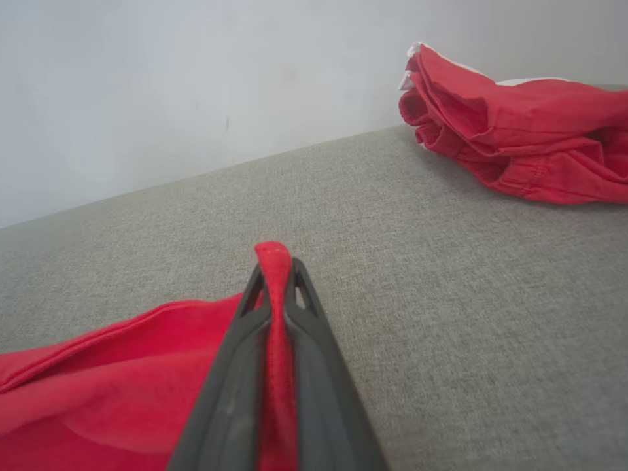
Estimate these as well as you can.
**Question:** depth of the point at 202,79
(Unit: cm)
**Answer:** 40.6

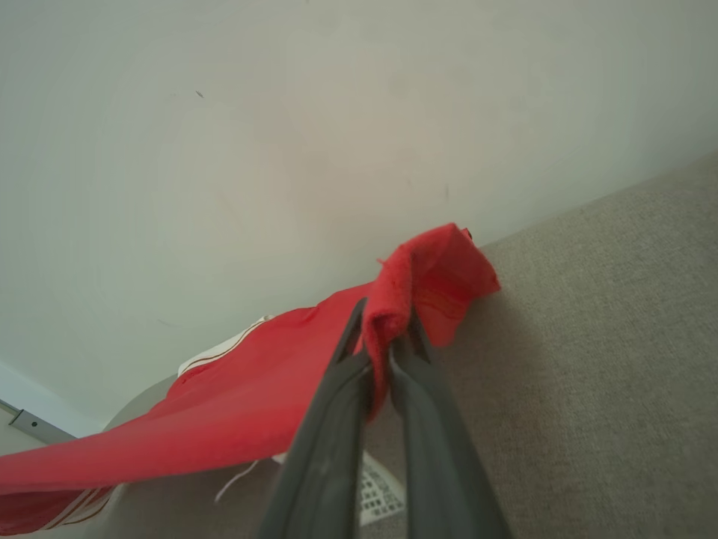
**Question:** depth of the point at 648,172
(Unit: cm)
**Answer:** 35.1

